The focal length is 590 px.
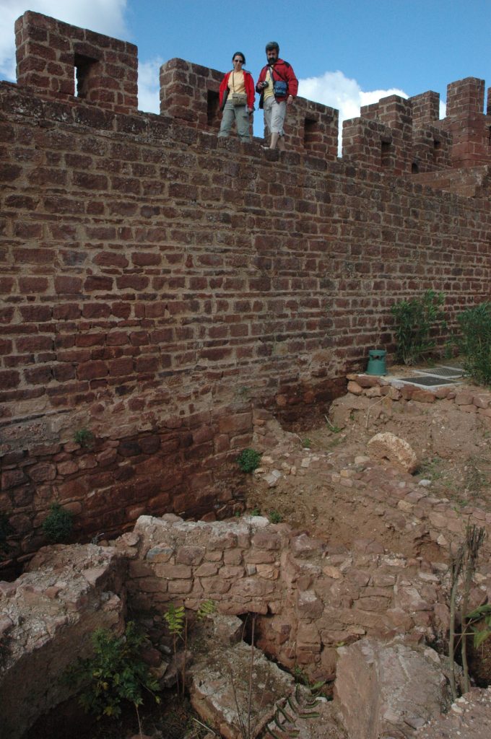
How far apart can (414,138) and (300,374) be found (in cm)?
809

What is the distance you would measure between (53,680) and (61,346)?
2.50 meters

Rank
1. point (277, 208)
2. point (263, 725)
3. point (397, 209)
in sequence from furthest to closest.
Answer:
point (397, 209), point (277, 208), point (263, 725)

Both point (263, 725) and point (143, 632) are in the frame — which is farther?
point (143, 632)

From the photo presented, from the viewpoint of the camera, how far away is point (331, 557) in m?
4.62

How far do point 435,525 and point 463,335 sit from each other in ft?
15.3

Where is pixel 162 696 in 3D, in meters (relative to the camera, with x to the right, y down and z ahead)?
(-0.57, 2.23, 4.00)

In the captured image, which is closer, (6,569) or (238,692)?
(238,692)

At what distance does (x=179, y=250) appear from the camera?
5.66 metres

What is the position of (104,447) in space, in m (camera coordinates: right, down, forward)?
(-1.28, 0.70, 5.32)

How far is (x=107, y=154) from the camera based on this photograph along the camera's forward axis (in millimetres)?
5051

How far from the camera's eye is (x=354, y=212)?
298 inches

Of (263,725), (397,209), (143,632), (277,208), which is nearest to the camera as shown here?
(263,725)

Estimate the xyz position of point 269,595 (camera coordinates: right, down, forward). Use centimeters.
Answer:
(20, 184, 476)

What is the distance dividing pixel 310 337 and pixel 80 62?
386 centimetres

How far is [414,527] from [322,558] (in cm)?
107

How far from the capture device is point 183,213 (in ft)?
18.6

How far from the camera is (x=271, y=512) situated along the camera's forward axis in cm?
624

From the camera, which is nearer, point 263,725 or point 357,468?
point 263,725

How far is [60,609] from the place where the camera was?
379cm

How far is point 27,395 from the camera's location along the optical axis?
4770mm

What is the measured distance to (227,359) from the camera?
20.6 ft

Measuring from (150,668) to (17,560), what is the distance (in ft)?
5.01
